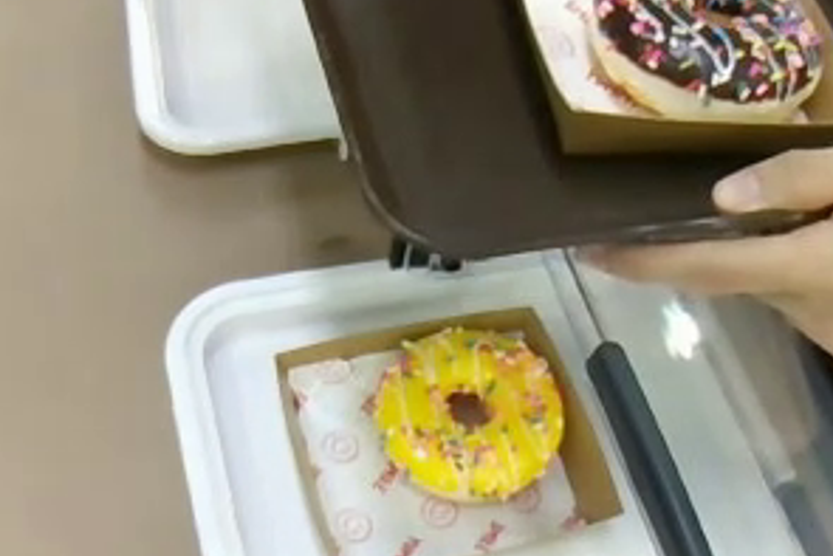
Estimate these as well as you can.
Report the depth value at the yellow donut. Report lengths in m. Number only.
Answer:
0.508
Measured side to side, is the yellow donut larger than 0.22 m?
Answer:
No
